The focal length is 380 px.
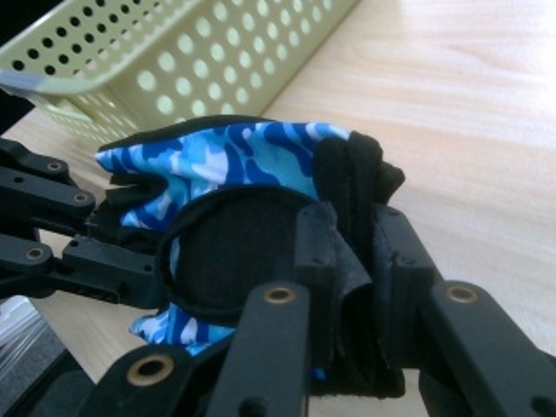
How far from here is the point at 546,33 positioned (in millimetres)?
195

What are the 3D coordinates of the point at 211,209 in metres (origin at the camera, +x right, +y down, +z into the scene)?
(-0.020, 0.000, 0.115)

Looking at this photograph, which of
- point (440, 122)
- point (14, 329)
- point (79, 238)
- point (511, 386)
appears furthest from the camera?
point (14, 329)

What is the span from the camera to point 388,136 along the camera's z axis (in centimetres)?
19.9

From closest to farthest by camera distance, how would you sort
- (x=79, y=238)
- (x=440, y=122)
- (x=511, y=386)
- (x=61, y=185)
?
(x=511, y=386), (x=79, y=238), (x=61, y=185), (x=440, y=122)

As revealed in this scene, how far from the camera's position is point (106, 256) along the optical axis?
0.143 m

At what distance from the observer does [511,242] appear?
0.138m

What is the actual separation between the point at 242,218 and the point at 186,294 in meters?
0.029

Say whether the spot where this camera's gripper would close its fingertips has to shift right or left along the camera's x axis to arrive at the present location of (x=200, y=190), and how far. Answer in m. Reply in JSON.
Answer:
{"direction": "left", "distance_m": 0.043}

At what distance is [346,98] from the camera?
0.233 meters

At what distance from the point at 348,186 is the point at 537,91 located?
0.146 m

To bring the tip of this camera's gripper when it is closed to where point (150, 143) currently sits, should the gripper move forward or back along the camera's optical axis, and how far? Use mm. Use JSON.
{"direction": "forward", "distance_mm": 25}

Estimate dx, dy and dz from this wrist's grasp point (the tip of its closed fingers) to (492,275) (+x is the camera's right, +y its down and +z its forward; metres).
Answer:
(0.061, 0.018, 0.022)

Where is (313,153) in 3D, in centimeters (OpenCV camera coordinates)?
(1.0, -1.5, 10.1)

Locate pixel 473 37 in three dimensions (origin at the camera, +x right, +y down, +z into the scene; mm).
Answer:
(119, -104, 218)

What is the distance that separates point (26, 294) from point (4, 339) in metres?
1.451

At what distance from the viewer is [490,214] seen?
0.486ft

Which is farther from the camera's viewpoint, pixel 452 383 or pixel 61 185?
pixel 61 185

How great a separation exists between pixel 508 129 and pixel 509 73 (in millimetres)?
42

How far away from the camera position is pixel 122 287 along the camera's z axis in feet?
0.478

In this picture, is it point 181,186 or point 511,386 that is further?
point 181,186

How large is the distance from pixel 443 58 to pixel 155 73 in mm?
164

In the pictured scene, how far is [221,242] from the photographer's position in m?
0.112

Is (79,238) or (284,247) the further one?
(79,238)

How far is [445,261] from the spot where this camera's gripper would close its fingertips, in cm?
6.0

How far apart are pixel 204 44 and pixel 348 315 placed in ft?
0.585

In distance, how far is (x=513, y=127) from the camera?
0.168 metres
